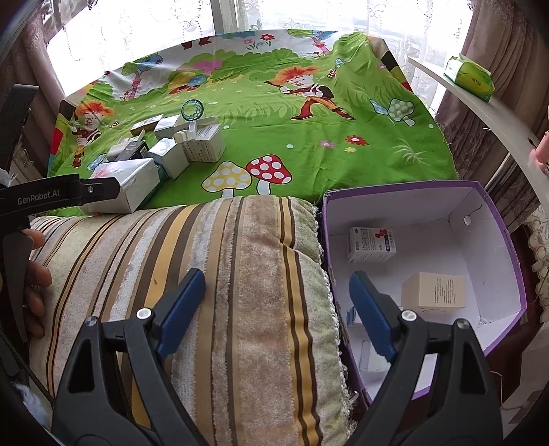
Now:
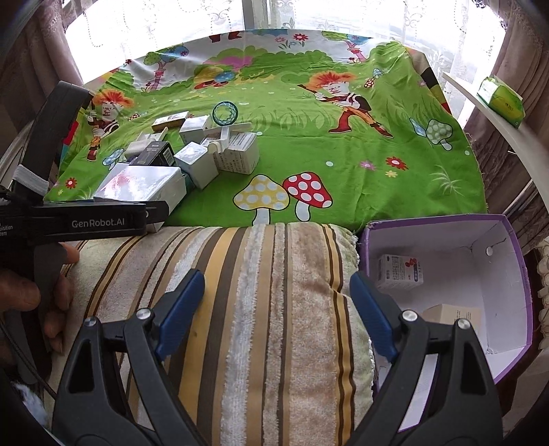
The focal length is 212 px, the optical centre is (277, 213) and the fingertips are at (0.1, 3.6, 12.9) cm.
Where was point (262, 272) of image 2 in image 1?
[215, 230]
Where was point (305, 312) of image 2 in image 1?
[253, 260]
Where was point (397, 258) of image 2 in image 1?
[366, 230]
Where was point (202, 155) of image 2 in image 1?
[172, 147]
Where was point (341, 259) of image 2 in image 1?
[294, 220]
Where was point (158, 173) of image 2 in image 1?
[133, 164]
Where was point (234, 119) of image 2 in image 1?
[201, 114]
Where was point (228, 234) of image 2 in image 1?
[190, 206]
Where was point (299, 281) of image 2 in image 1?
[247, 235]
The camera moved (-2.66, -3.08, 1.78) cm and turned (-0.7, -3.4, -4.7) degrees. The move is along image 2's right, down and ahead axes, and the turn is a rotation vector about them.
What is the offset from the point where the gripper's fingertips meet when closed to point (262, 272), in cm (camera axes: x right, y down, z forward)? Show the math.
Match in image 1: (215, 230)
Lens distortion: small
With the camera's turn undone = (215, 230) rotated by (0.7, 3.4, 4.7) degrees = (227, 223)
Parallax in y = 223 - 272 = -49 px
Pixels from centre = 223 - 213 = 10 px
Depth = (focal length × move down - pixels from centre × move ahead) / parallax = (212 × (-3.08) - 10 × 1.78) / (-49) = (-652.96 - 17.8) / (-49) = -670.76 / (-49) = 13.7 cm
Right of the camera = (x - centre x) × depth / focal length = (262 - 277) × 13.7 / 212 = -1.0 cm
Down from the camera = (y - centre y) × depth / focal length = (272 - 213) × 13.7 / 212 = 3.8 cm
Offset = (right, down, depth) - fingertips = (-1.0, 3.8, 13.7) - (0.1, 3.6, 12.9) = (-1.1, 0.2, 0.8) cm
Would the fingertips close on that exact spot? maybe
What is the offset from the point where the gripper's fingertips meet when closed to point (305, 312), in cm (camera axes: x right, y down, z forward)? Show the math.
Match in image 1: (253, 260)
Lens distortion: too large to triangulate
Estimated depth ≈ 11.3 cm
Right of the camera ≈ 1.6 cm
Down from the camera ≈ 5.8 cm
Offset = (right, down, depth) - fingertips = (1.6, 5.8, 11.3) - (0.1, 3.6, 12.9) = (1.5, 2.2, -1.6) cm
Would the fingertips close on that exact spot? maybe
